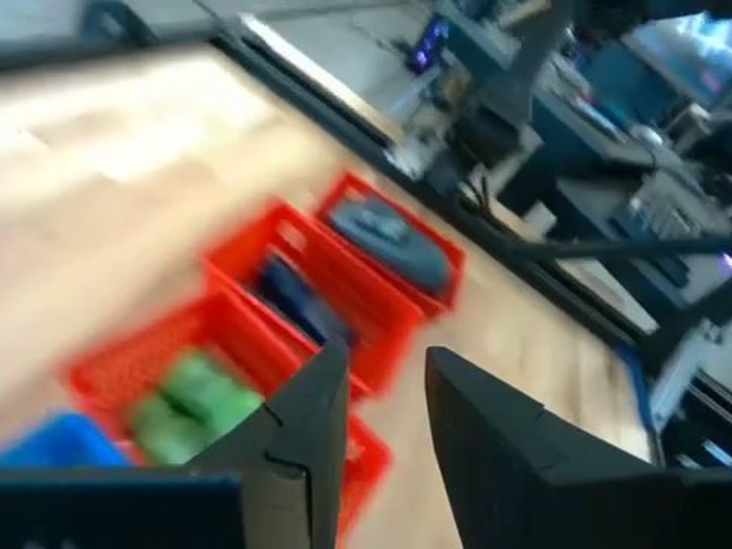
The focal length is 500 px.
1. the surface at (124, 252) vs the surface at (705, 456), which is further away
the surface at (705, 456)
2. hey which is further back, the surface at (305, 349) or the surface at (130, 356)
the surface at (305, 349)
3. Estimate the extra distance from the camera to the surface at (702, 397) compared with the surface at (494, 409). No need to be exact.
60 cm
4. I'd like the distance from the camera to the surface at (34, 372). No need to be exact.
27 cm
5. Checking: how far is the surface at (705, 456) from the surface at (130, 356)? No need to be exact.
74 cm
